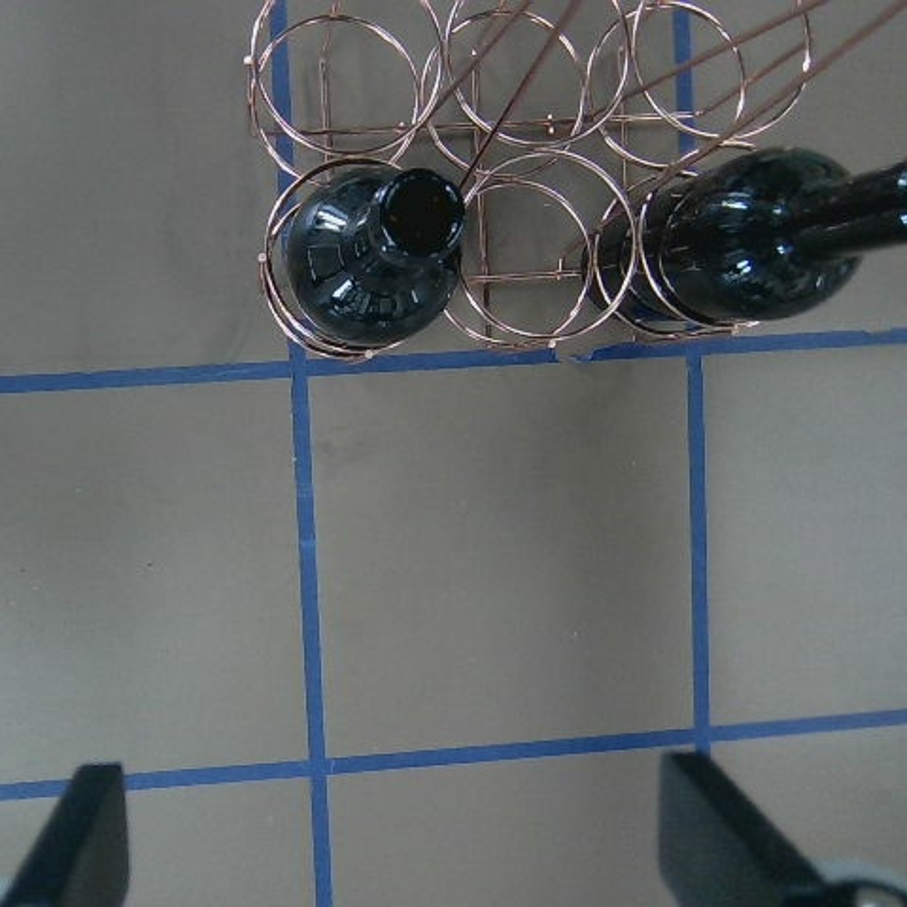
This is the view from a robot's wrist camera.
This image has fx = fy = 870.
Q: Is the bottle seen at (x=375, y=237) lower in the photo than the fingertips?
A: no
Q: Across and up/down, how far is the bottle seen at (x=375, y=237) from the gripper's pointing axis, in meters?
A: right 0.004 and up 0.114
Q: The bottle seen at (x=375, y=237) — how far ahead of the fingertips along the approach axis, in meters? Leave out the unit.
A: 0.116
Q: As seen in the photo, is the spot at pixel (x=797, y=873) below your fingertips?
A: yes
